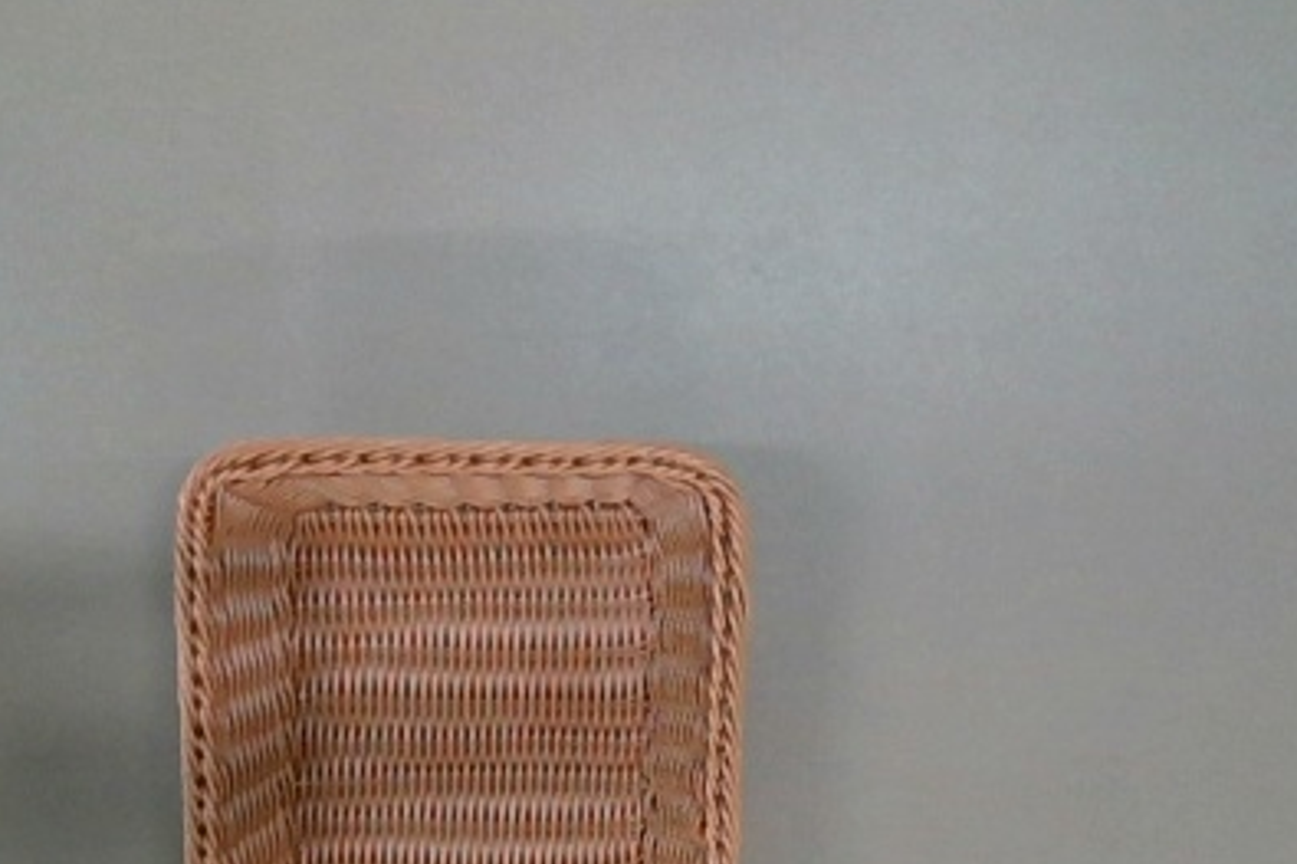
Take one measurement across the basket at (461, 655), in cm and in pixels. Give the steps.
Physical size ≈ 23.9 cm
Edge pixels: (192, 811), (737, 811)
Apparent size = 737 − 192 = 545 px
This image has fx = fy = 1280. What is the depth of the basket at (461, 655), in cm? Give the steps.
Distance = focal length × physical size / apparent size = 1280 × 23.9 / 545 = 56.1 cm
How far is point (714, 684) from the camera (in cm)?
55.9
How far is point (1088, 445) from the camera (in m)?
0.613
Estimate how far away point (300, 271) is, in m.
0.587
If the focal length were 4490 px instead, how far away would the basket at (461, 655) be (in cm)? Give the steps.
Distance = focal length × physical size / apparent size = 4490 × 23.9 / 545 = 196.9 cm
